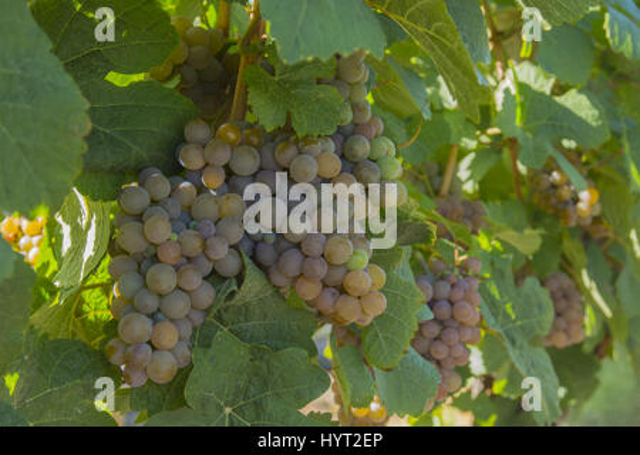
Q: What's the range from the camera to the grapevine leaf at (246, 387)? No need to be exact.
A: Estimated at 58 cm.
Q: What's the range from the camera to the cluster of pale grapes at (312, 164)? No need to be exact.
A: Estimated at 57 cm.
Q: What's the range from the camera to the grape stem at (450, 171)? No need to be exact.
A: Estimated at 96 cm.
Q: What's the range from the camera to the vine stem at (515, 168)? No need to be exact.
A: Estimated at 103 cm.
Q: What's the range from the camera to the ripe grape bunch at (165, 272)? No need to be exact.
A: Estimated at 55 cm.
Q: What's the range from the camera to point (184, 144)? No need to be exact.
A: Estimated at 59 cm.
